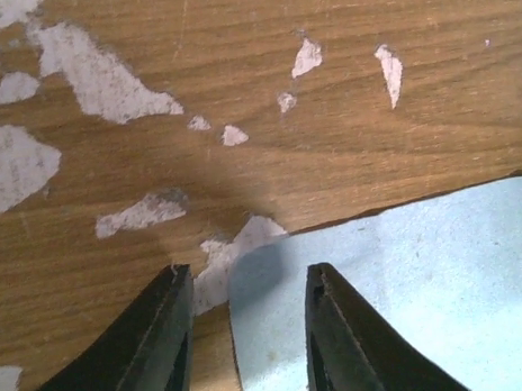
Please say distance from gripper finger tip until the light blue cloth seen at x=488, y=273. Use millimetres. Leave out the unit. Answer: 77
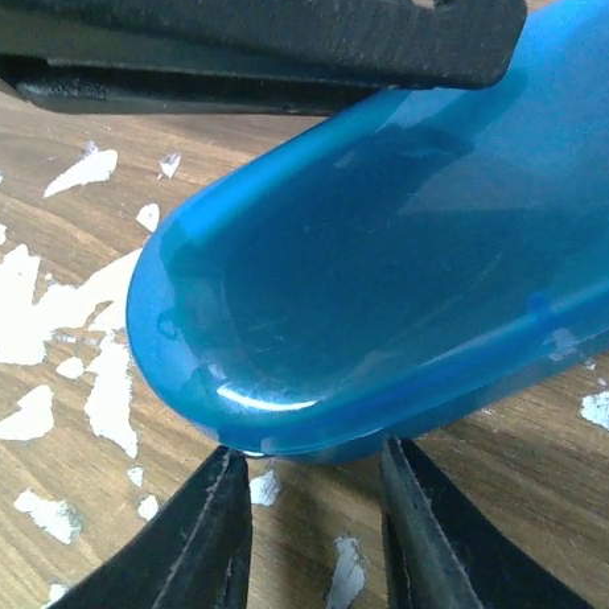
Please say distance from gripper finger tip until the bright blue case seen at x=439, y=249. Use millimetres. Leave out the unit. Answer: 47
